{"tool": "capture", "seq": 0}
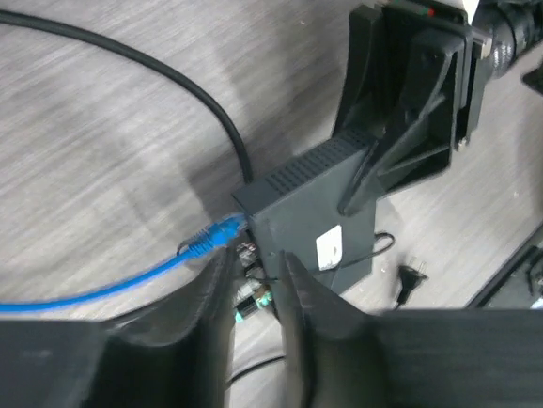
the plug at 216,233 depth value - 8.9 inches
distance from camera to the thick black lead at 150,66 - 9.1 inches
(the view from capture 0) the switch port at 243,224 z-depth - 8.9 inches
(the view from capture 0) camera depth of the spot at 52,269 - 9.2 inches
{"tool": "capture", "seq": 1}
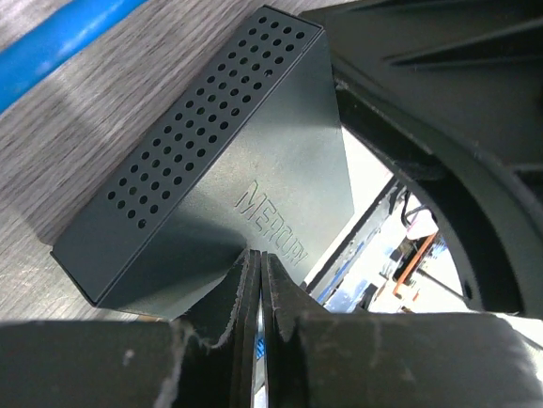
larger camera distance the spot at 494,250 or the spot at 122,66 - the spot at 494,250
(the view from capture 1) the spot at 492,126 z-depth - 4.2 inches
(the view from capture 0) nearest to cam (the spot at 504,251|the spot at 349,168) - the spot at 349,168
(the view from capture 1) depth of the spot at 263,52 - 4.1 inches
